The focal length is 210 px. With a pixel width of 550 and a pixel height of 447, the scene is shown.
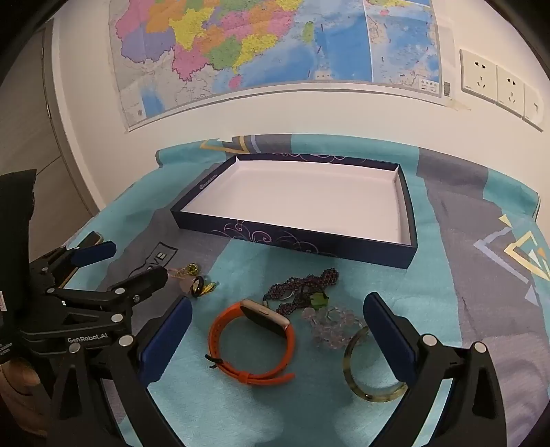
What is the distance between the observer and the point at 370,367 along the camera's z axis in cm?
12.1

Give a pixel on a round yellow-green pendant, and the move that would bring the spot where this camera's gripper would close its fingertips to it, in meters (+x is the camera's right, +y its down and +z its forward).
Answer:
[198,285], offset (-0.076, 0.010, 0.061)

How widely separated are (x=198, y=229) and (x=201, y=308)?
0.386 ft

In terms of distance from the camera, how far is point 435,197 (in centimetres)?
24.9

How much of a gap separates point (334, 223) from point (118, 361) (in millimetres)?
236

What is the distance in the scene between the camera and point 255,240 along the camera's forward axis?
23.2cm

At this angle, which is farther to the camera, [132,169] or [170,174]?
[132,169]

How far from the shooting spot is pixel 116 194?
887 mm

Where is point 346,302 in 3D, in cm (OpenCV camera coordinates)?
(6.0, 5.5, 16.6)

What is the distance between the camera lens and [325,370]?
0.13 m

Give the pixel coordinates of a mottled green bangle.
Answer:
[368, 371]

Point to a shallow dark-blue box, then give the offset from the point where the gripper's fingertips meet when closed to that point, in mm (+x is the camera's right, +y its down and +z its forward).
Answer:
(292, 244), offset (15, -30, 85)

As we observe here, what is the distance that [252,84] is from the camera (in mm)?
350

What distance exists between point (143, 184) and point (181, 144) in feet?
0.52

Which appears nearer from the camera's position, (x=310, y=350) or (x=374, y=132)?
(x=310, y=350)

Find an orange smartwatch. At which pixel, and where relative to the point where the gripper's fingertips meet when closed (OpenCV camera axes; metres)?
(253,340), offset (-0.020, 0.046, 0.024)

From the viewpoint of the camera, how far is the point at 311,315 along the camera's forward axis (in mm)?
161

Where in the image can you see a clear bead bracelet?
(332, 325)

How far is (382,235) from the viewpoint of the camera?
0.21 m

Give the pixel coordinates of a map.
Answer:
[275,45]

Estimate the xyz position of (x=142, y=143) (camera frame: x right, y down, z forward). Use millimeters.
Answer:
(-471, -330, 574)

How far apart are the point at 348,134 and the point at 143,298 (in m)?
0.41

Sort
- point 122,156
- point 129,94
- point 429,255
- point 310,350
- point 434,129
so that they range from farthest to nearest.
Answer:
point 122,156, point 129,94, point 434,129, point 429,255, point 310,350
